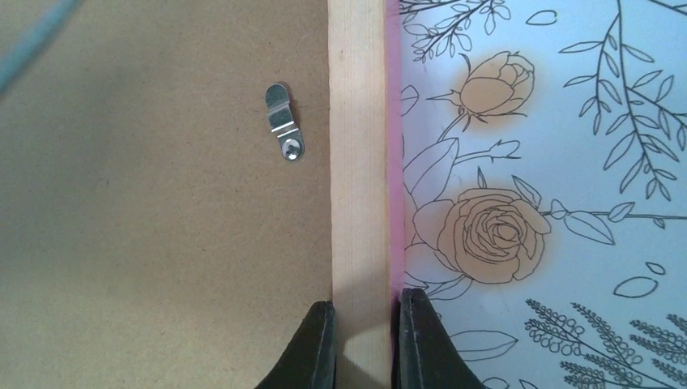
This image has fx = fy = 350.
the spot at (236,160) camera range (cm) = 11.3
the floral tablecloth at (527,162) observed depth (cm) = 9.0
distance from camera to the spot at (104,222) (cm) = 13.6
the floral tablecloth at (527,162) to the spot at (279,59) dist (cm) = 7.8
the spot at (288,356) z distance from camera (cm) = 6.2
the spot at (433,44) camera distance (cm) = 9.8
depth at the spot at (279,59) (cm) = 10.8
